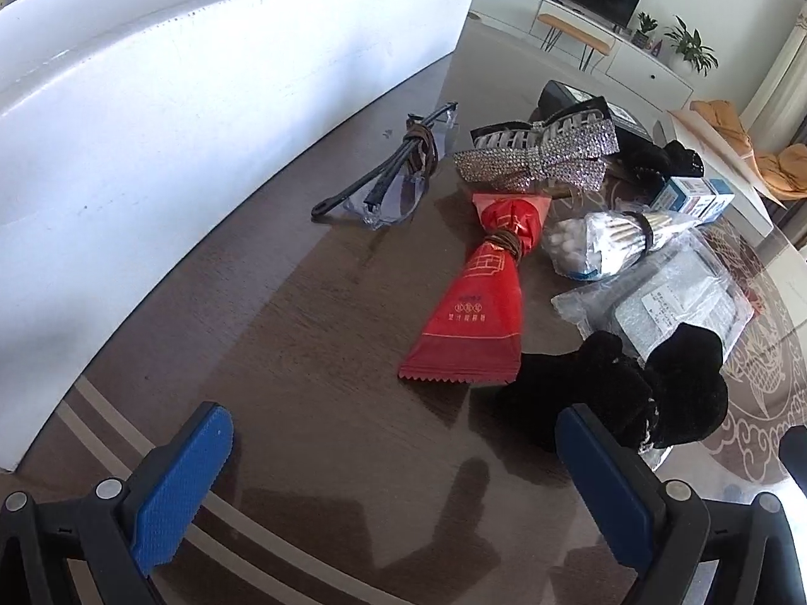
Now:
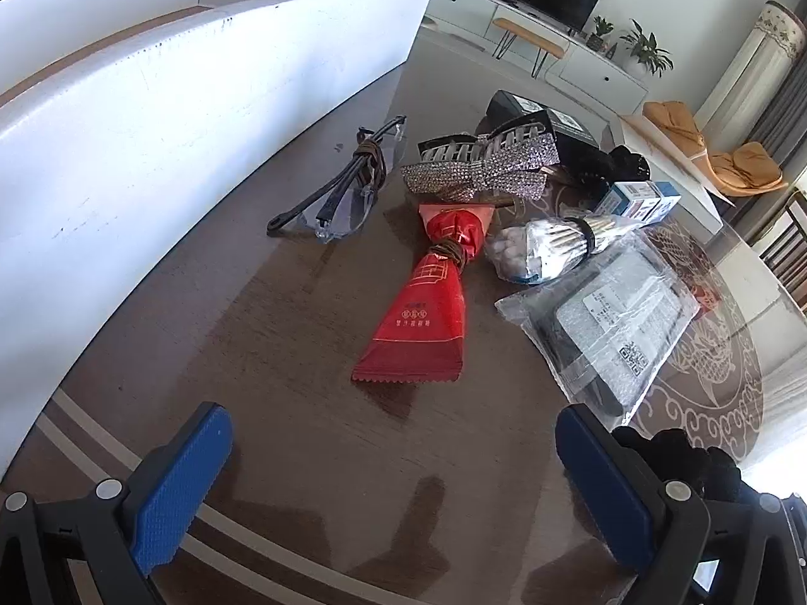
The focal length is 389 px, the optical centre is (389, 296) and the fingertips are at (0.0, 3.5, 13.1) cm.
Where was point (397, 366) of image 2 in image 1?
[447, 363]
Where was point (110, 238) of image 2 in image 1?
[139, 219]
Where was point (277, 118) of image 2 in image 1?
[323, 101]
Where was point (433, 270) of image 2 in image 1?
[489, 261]
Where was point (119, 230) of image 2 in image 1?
[149, 211]
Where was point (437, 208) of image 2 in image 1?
[492, 197]
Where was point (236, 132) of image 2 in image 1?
[279, 112]
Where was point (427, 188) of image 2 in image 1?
[481, 176]
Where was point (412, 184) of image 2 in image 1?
[466, 171]
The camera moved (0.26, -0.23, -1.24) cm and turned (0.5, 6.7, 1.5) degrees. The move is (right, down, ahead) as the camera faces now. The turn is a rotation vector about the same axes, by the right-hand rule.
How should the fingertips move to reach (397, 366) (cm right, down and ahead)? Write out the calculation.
Match in image 1: (447, 363)
Lens distortion: small
With the camera's turn undone = (447, 363) rotated by (-0.5, -6.7, -1.5) degrees = (403, 365)
Disparity in x = 403 - 397 = 6 px, too small to triangulate
Depth ≈ 15.1 cm
Right of the camera = (x - centre x) * depth / focal length = (397 - 389) * 15.1 / 389 = 0.3 cm
Down from the camera = (y - centre y) * depth / focal length = (366 - 296) * 15.1 / 389 = 2.7 cm
Offset = (right, down, depth) - fingertips = (0.3, 2.7, 15.1) - (0.0, 3.5, 13.1) = (0.3, -0.8, 2.0) cm
Between the fingers? no
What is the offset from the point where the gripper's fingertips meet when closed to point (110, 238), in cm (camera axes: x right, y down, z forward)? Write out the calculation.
Match in image 1: (139, 219)
Lens distortion: too large to triangulate
Depth ≈ 11.7 cm
Right of the camera ≈ -10.4 cm
Down from the camera ≈ -2.2 cm
Offset = (right, down, depth) - fingertips = (-10.4, -2.2, 11.7) - (0.0, 3.5, 13.1) = (-10.4, -5.7, -1.4) cm
Between the fingers? no
